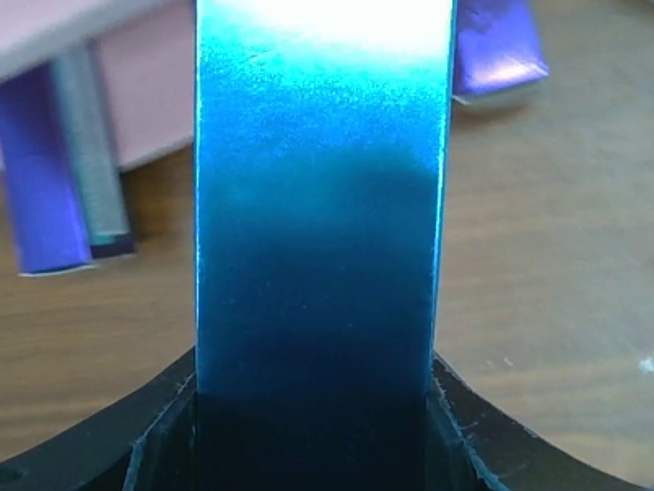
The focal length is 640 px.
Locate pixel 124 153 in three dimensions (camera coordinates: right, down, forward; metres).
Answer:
(-0.115, -0.052, 0.366)

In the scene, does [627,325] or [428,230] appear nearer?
[428,230]

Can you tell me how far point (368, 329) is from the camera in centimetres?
10.7

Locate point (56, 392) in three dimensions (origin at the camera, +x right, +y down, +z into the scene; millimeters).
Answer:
(-176, 96, 419)

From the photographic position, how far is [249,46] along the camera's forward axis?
102 millimetres

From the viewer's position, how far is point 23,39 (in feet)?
0.625

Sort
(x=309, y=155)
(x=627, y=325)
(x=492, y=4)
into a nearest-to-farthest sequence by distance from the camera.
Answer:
(x=309, y=155) → (x=492, y=4) → (x=627, y=325)

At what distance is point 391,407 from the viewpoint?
0.108 m

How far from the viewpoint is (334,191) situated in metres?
0.104

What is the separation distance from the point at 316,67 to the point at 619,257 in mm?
285

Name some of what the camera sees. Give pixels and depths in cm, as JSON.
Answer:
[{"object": "held blue carton", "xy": [318, 173], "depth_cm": 10.4}]

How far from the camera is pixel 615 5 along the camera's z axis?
0.327 meters

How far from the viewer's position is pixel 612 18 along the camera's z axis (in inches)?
12.91

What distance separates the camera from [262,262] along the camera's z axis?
0.106 metres

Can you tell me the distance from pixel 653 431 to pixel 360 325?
11.80 inches

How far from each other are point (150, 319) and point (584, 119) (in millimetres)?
281

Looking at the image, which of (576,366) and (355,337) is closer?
(355,337)

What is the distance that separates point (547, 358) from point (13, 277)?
13.31 inches
